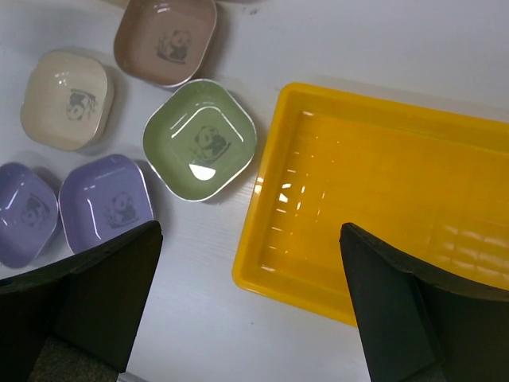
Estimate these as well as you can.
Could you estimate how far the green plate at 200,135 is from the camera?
17.5 in

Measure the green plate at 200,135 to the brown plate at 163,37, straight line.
6.4 in

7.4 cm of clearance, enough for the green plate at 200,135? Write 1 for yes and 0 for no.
0

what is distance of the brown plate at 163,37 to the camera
18.3 in

